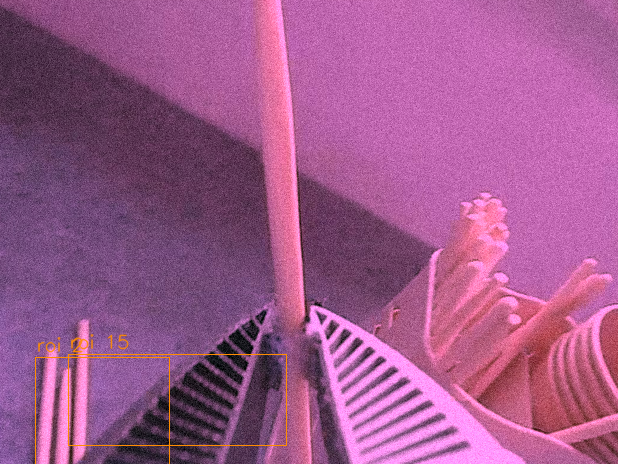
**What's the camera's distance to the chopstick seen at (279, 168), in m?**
0.110

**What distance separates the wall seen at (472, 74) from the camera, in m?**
0.409

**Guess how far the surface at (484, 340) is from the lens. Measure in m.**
0.192

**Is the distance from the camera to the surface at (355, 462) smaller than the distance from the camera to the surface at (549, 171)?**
yes

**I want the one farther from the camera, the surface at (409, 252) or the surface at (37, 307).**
surface at (409, 252)

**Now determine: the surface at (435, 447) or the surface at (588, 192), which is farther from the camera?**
surface at (588, 192)

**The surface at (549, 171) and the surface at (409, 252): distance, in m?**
0.141

